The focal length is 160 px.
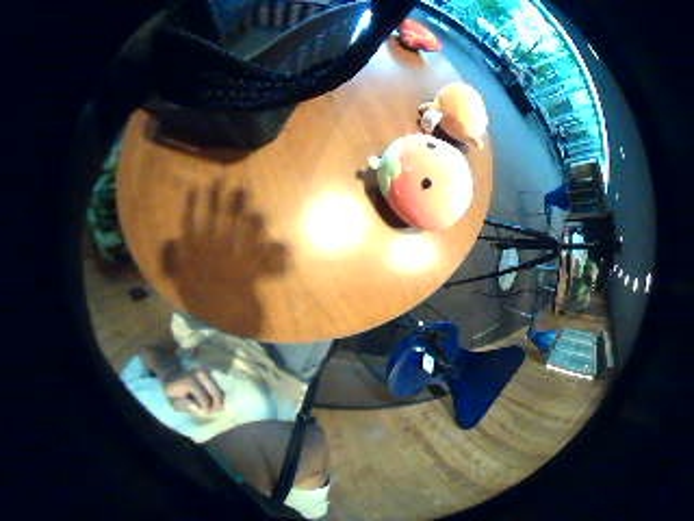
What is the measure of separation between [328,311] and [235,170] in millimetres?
241

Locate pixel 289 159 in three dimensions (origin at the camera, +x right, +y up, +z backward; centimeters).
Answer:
(-8.7, 12.7, -20.1)

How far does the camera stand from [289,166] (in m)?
0.201

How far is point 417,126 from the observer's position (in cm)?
26.3

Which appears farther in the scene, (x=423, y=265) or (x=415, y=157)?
(x=423, y=265)

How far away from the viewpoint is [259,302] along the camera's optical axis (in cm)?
19.7

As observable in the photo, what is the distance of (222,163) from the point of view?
0.172 m

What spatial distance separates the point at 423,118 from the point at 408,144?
0.154 metres

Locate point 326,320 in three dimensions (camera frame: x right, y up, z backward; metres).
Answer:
(-0.038, -0.102, -0.228)

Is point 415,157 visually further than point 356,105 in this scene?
No

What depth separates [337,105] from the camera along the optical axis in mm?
218

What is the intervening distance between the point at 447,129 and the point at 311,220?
0.286 metres

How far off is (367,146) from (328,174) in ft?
0.271

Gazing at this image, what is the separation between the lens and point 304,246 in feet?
0.696

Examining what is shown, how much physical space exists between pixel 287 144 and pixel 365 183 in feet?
0.423

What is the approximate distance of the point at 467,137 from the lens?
204 mm

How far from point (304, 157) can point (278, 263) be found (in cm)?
15.3

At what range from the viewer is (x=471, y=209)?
309 mm

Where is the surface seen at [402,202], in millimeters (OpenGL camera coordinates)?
(60, 58, -188)

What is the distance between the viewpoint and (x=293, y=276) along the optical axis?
212mm
